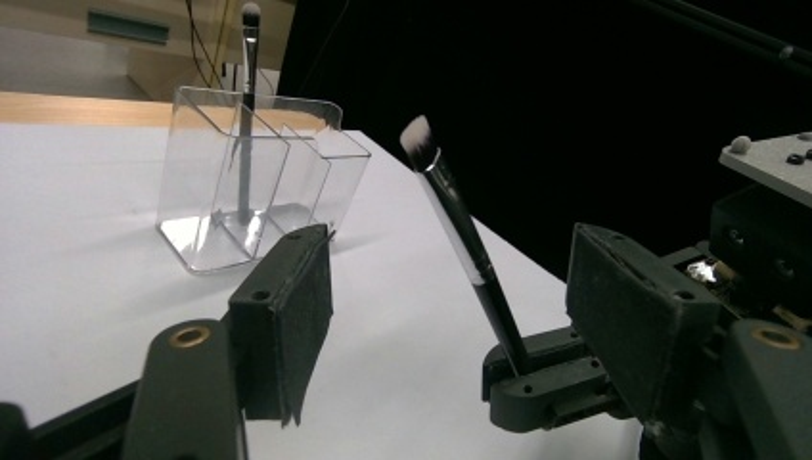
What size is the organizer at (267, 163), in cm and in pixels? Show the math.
Real size ≈ 13.1 cm
Opposite edges: (163, 175), (351, 196)
Size in pixels = √((351 − 163)² + (196 − 175)²) = 189 px
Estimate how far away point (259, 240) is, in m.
0.287
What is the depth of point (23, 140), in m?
0.299
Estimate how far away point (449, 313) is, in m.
0.344
